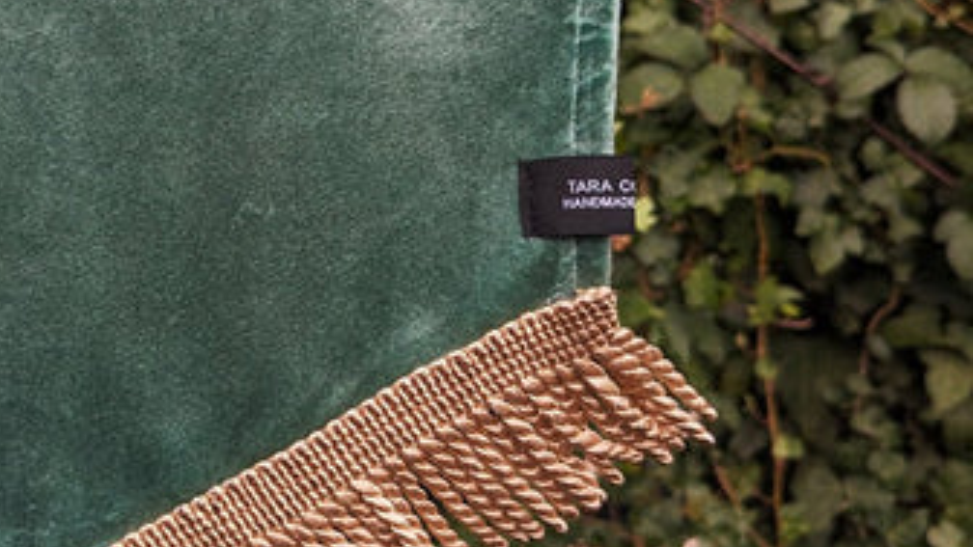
[INFO] camera-to-black brand label distance: 85.2 cm
[INFO] camera depth of pixel 389,241: 86.1 cm
[INFO] distance from camera to pixel 456,128: 85.6 cm
[INFO] depth reading for pixel 479,241: 86.0 cm
[INFO] lens-to-pixel 39,105 distance: 85.6 cm
